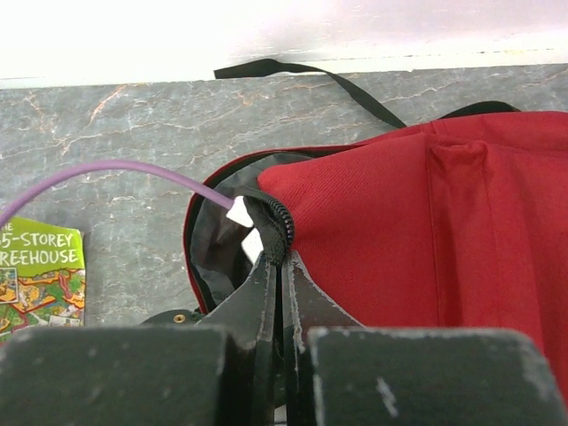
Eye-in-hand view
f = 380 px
camera depth of the black strap located at (363, 98) (cm) = 44.7
pixel (471, 164) z-depth (cm) = 32.7
distance from camera to pixel (126, 222) (cm) = 50.6
pixel (252, 289) depth (cm) = 10.1
pixel (74, 303) distance from viewpoint (cm) = 48.1
the black strap located at (363, 98) distance from pixel (477, 136) (cm) = 14.4
